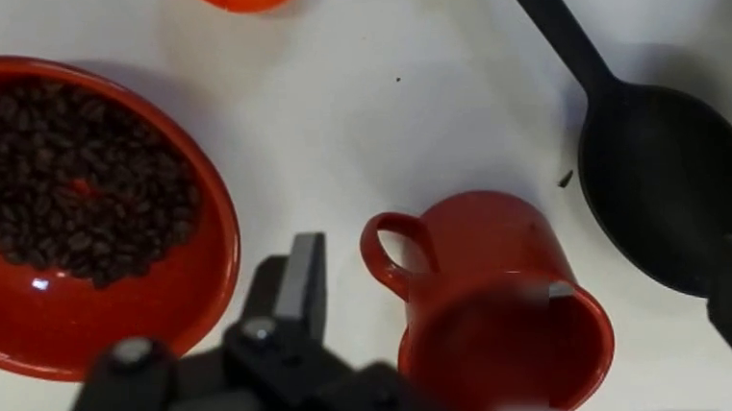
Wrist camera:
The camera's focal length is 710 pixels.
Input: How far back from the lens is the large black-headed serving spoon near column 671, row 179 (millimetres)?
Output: 313
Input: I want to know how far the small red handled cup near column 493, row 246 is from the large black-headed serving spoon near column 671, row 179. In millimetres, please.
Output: 88
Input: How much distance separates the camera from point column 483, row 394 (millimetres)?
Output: 324
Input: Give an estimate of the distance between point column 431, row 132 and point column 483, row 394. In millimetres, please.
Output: 123
